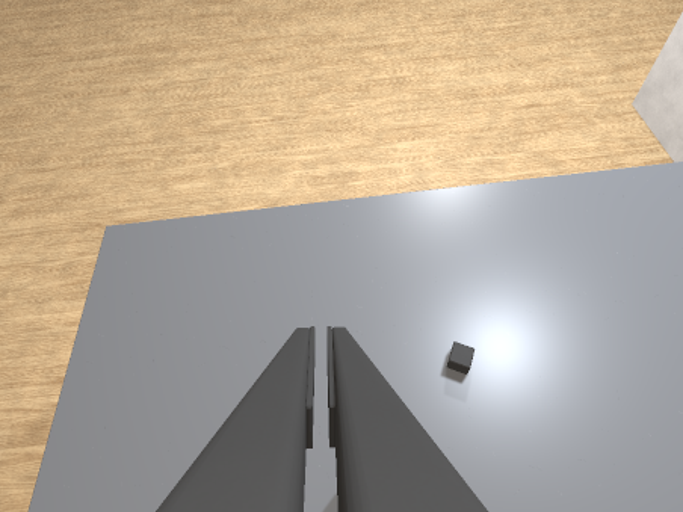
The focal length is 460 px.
### What's the range from the camera to the block at column 461, row 358?
Approx. 49.2cm

### Looking at this photo, what's the depth of the spot at column 674, row 456?
Approx. 45.4cm

### So how far away from us is the spot at column 64, row 311 in this picture?
Approx. 130.8cm

### How far is the spot at column 401, row 391 from me, looking through this camera?
Approx. 50.1cm

### Is the spot at column 343, row 127 more in the foreground than the spot at column 67, row 387? (yes/no)
No

### Answer this for the image: the spot at column 130, row 458 closer to the camera than the spot at column 275, row 203? (yes/no)
Yes

### Could you tell me how far apart the block at column 461, row 358 and the spot at column 674, row 456 really are?
Approx. 20.8cm

